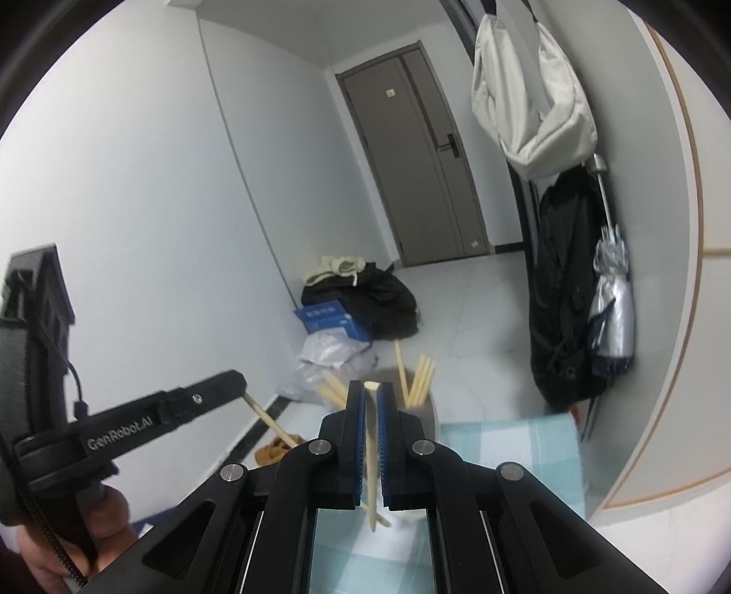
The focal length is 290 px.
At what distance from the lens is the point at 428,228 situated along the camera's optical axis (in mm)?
2519

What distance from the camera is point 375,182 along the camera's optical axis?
2485mm

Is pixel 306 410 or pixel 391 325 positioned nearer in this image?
pixel 306 410

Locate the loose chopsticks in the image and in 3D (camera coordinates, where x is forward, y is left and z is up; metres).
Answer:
(418, 380), at (0.295, -0.057, -0.089)

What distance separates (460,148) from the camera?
2.057 meters

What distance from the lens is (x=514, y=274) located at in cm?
182.7

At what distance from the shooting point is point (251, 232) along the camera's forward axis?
1.308 m

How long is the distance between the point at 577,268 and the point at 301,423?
118.0 centimetres

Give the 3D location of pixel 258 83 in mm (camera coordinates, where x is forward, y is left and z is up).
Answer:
(1369, 695, 1395)

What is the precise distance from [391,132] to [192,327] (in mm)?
2205

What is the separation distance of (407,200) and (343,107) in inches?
42.79

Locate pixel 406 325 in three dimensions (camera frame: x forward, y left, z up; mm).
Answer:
(1509, -216, -149)

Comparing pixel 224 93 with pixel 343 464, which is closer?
pixel 343 464

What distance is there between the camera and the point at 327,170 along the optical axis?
6.495 feet

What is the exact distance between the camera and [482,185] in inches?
83.85

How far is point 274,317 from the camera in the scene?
137.0 cm

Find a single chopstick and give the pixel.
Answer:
[372, 454]

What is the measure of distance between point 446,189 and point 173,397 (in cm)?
251.2

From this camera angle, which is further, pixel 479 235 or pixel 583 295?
pixel 479 235
